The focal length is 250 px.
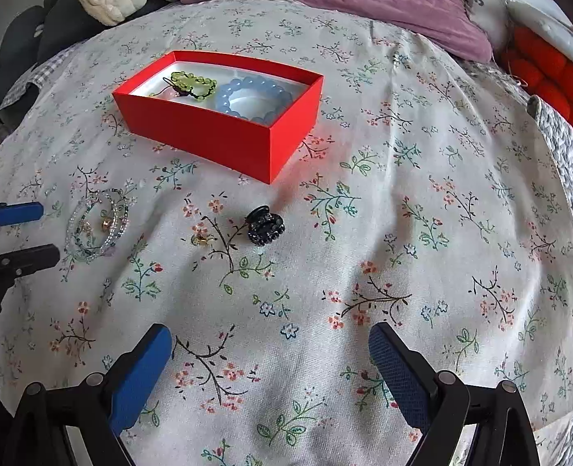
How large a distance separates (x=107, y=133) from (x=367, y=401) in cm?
34.3

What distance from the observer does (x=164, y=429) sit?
10.0 centimetres

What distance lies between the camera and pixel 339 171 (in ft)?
0.642

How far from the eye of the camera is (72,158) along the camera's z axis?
0.201 meters

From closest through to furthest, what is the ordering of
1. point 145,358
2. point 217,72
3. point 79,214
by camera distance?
point 145,358 → point 79,214 → point 217,72

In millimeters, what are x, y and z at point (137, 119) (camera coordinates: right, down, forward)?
(-140, -113, 196)

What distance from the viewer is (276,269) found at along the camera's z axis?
16.0 centimetres

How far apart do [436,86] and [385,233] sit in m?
0.272

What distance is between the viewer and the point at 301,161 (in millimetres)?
207

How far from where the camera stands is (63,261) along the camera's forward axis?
0.152 meters

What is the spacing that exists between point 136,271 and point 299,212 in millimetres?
120

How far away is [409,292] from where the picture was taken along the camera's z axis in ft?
0.493

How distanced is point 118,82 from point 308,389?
43.8 cm

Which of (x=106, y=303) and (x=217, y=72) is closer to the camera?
(x=106, y=303)

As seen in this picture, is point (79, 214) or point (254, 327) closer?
point (254, 327)

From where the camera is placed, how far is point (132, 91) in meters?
0.194

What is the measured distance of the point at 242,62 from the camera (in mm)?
202

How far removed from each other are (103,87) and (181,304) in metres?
0.370

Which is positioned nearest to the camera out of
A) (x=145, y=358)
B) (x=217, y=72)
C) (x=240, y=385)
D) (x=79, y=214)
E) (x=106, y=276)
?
(x=145, y=358)

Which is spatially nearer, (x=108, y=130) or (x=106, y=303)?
(x=106, y=303)

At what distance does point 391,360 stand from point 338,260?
0.281 ft

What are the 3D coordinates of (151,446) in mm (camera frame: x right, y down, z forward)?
(-79, 125, 93)

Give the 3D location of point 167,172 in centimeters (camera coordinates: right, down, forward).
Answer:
(-9.8, -5.3, 19.1)
